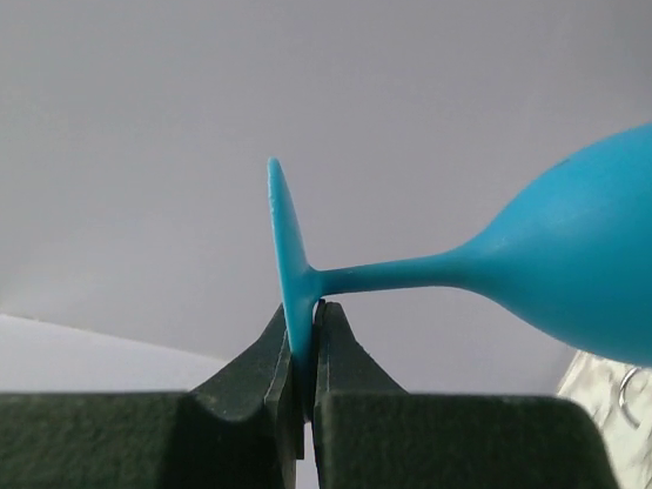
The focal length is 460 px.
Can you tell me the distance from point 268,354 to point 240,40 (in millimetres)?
582

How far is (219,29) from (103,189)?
0.916ft

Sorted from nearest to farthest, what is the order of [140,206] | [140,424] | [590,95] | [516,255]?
1. [140,424]
2. [516,255]
3. [590,95]
4. [140,206]

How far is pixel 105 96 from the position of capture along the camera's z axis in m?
0.616

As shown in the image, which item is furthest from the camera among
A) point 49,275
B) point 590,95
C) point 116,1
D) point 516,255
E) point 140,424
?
point 49,275

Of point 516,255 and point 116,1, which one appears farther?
point 116,1

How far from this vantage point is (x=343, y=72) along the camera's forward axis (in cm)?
60.7

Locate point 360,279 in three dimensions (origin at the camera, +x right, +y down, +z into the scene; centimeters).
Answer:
(1.0, 1.0, 13.5)

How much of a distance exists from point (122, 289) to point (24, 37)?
14.55 inches

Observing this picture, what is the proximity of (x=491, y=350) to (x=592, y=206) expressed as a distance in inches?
27.87

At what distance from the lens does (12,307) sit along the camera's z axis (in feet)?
2.450

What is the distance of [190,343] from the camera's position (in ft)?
2.527

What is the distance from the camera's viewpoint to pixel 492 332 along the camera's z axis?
75.4cm

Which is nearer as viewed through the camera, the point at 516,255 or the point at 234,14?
the point at 516,255

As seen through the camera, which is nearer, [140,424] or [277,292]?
[140,424]

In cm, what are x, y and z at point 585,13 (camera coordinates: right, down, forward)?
(32.7, -29.0, 57.1)

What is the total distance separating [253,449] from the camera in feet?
0.164

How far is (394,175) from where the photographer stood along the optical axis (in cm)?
65.8

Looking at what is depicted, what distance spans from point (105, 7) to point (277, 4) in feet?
0.700

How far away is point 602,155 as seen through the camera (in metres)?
0.127

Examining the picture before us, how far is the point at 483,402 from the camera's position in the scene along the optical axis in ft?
0.108

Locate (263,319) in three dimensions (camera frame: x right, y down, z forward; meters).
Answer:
(-0.101, 0.121, 0.750)
